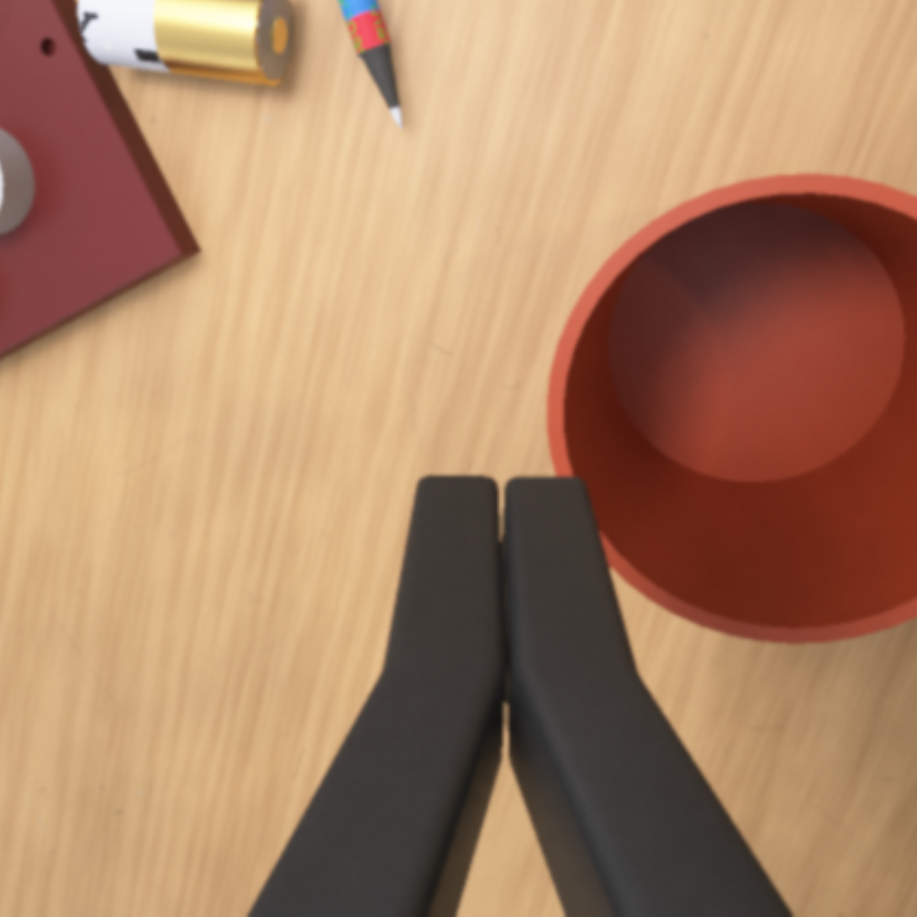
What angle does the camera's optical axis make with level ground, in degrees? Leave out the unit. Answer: 69
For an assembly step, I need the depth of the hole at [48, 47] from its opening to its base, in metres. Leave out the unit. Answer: 0.004
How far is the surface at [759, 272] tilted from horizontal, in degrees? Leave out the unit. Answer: 0
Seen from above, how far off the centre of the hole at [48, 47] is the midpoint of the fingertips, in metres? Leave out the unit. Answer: 0.172
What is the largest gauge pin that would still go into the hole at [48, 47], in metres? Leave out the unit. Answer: 0.005
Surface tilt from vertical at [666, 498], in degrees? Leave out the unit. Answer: 3
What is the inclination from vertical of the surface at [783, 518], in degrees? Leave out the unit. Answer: 3
